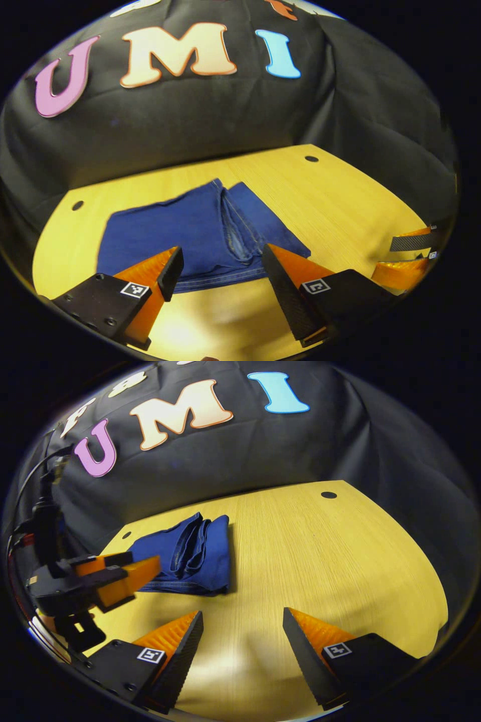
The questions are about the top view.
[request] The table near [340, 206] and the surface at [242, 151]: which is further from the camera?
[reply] The surface at [242, 151].
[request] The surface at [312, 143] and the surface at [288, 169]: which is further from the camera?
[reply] The surface at [312, 143].
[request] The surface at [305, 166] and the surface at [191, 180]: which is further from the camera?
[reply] The surface at [305, 166].
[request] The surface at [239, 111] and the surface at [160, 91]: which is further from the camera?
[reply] The surface at [239, 111].
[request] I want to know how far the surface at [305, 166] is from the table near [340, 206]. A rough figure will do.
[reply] Approx. 8 inches.
